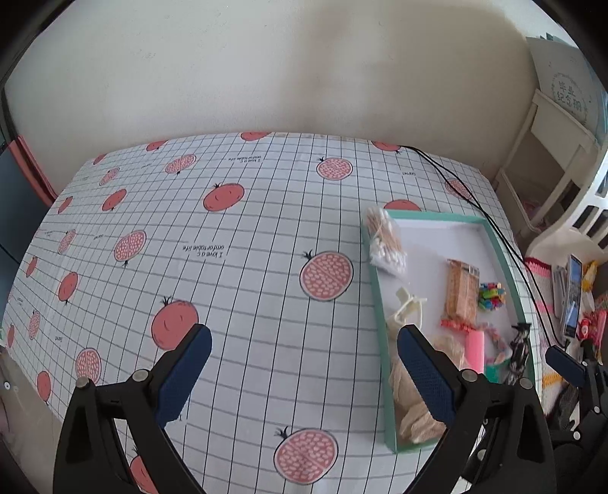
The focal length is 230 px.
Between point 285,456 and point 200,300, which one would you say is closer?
point 285,456

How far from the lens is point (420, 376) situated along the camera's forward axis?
7.9 centimetres

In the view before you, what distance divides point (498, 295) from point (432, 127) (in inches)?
15.54

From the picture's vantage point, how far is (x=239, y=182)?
0.395 metres

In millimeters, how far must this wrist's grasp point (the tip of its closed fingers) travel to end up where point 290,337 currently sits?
142

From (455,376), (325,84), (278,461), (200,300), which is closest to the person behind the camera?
(455,376)

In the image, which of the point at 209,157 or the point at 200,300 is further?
the point at 209,157

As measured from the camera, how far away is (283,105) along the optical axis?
17.60 inches

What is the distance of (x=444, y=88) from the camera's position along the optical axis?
0.321 m

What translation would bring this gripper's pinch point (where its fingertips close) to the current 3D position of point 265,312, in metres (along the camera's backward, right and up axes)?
(-0.146, -0.044, -0.027)

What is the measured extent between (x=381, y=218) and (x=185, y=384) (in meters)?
0.299

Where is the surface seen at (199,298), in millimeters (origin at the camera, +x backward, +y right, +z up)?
(-279, -133, -48)

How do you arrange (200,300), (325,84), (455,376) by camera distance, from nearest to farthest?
(455,376)
(200,300)
(325,84)

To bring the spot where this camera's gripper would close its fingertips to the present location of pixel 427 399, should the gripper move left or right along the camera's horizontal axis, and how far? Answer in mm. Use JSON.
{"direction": "right", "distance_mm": 49}

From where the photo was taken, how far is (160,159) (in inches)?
17.91

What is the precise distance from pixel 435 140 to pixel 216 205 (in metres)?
0.508

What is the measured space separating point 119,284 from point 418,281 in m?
0.450

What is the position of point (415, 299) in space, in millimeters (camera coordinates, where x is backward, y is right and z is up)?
(-251, 135, -45)

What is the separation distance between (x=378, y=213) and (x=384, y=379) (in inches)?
8.50

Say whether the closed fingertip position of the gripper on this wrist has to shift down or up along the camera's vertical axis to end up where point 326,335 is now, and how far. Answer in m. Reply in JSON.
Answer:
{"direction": "down", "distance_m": 0.051}

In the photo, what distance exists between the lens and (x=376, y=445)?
0.621ft

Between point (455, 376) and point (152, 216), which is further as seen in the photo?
point (152, 216)

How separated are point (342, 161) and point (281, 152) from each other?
0.126 meters

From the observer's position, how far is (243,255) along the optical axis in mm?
315

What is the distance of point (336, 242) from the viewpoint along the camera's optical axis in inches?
12.90

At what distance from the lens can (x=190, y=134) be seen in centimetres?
53.4

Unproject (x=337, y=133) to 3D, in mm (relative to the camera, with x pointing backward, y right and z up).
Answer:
(-490, 83, 304)
